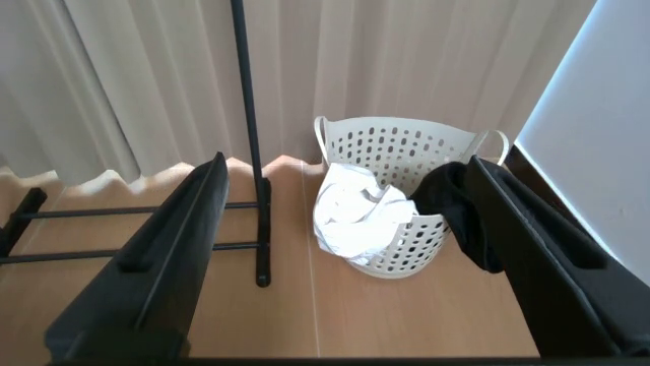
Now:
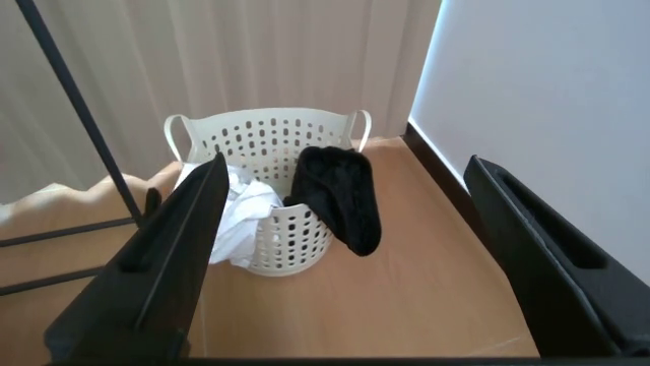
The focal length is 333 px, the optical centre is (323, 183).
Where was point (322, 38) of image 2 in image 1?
[449, 54]
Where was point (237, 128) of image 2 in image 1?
[360, 133]
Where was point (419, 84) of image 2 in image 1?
[534, 108]
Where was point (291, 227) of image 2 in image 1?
[419, 234]
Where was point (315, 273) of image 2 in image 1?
[418, 281]
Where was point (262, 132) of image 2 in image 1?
[381, 139]
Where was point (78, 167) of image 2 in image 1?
[208, 151]
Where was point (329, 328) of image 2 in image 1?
[432, 337]
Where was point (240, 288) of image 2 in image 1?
[346, 283]
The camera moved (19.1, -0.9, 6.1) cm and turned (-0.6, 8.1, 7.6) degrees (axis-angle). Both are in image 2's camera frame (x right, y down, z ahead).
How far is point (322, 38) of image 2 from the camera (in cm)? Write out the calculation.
Match in image 1: (449, 54)
Lens distortion: small
Without the rotation = (449, 54) rotated by (0.6, -8.1, -7.6) degrees = (381, 43)
Disparity in x = 381 - 322 = 59 px
Pixels from centre = 381 - 323 = 58 px
Depth = (focal length × move right - pixels from centre × move ahead) / disparity = (333 × 19.1 - 58 × 6.1) / 59 = (6360.3 - 353.8) / 59 = 6006.5 / 59 = 101.8 cm
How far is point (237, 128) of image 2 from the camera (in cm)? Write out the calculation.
Match in image 1: (360, 133)
Lens distortion: small
Without the rotation = (360, 133) rotated by (0.6, -8.1, -7.6) degrees = (306, 128)
Disparity in x = 306 - 237 = 69 px
Pixels from centre = 306 - 323 = -17 px
Depth = (focal length × move right - pixels from centre × move ahead) / disparity = (333 × 19.1 - (-17) × 6.1) / 69 = (6360.3 - (-103.7)) / 69 = 6464 / 69 = 93.7 cm
